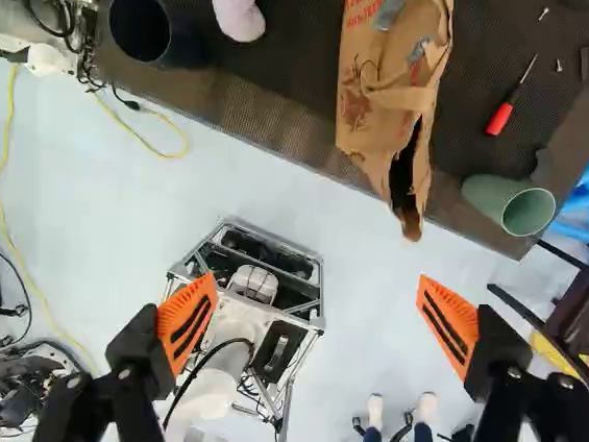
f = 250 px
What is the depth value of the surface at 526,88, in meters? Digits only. 0.468
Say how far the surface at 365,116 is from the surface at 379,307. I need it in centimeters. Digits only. 133.7
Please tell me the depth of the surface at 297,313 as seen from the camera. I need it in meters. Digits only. 0.946
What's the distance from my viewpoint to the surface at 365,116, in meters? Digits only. 0.441
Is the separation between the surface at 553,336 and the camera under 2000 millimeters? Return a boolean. true
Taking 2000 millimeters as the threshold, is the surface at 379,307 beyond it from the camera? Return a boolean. false
